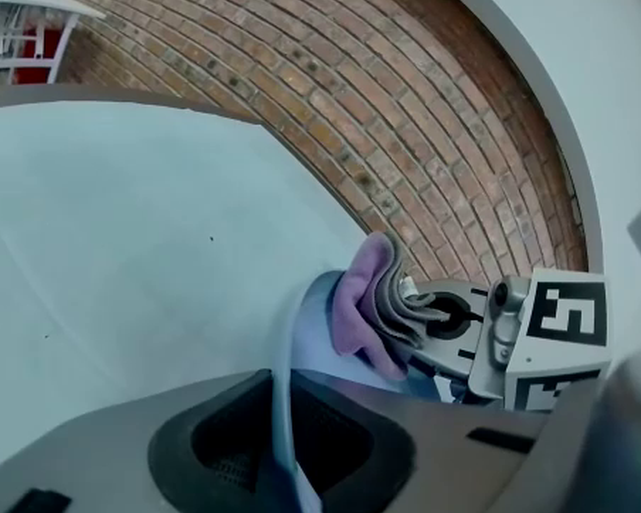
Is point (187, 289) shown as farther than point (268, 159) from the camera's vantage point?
No

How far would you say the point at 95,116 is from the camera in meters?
0.100

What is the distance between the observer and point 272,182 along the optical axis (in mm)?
299

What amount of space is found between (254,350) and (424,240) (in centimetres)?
66.8

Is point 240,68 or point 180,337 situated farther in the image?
point 240,68

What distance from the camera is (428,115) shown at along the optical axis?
0.520 meters

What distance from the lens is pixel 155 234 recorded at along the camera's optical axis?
0.367 feet

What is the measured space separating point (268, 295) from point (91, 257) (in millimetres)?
115

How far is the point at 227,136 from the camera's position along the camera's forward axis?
277 mm

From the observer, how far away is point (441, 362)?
0.509 feet

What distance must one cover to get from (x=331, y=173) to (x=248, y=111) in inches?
12.39

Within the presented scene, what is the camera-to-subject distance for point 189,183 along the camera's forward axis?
0.154 metres

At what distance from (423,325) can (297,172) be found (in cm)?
37.7

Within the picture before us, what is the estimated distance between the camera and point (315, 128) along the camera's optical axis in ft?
1.852

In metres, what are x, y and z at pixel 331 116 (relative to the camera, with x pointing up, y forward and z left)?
(0.389, 0.549, -0.043)

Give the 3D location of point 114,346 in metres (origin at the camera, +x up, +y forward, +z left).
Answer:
(-0.038, 0.058, 0.083)

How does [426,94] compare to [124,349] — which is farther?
[426,94]

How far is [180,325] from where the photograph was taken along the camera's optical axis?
0.327ft

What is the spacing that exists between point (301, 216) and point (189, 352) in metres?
0.238

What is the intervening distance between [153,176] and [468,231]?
786 mm

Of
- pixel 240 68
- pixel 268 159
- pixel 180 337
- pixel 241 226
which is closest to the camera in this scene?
pixel 180 337

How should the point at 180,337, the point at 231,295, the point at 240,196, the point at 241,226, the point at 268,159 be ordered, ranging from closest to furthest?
the point at 180,337, the point at 231,295, the point at 241,226, the point at 240,196, the point at 268,159

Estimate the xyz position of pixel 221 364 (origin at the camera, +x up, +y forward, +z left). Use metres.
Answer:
(-0.063, 0.104, 0.054)
